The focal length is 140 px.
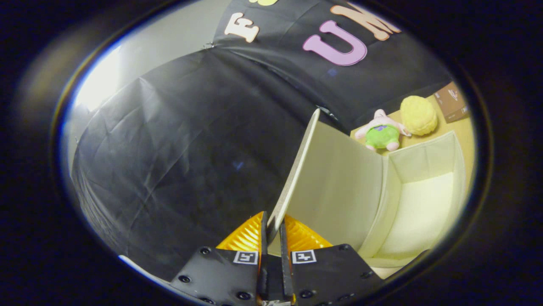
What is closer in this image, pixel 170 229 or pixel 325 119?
pixel 170 229

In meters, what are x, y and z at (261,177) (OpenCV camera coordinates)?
(-0.053, 0.085, 0.539)

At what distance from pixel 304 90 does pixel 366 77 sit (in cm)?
43.1

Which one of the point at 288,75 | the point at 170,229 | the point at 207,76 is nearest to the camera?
the point at 170,229

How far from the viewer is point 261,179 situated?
21.07 inches

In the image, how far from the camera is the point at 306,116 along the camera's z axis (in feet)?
2.510

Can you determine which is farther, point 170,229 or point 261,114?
point 261,114

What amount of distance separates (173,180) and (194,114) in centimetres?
32.0

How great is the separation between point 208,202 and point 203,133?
29.8cm

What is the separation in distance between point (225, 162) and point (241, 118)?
23.9 centimetres

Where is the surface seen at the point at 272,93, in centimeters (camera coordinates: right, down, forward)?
(-1.7, -43.7, 73.5)

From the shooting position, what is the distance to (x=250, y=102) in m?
0.637

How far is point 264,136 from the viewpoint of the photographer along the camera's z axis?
60.7 centimetres

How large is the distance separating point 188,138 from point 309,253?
0.543 meters

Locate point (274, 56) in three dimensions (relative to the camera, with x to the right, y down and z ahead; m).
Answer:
(-0.008, -0.792, 0.697)

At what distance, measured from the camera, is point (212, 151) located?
0.481 meters

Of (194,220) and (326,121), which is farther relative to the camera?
(326,121)

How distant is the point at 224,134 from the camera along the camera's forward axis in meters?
0.526

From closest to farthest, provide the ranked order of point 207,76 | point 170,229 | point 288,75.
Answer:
point 170,229
point 207,76
point 288,75

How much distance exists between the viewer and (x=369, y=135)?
446 millimetres

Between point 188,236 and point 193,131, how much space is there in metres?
0.443

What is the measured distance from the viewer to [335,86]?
690 mm

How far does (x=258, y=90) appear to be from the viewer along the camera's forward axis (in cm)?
68.6
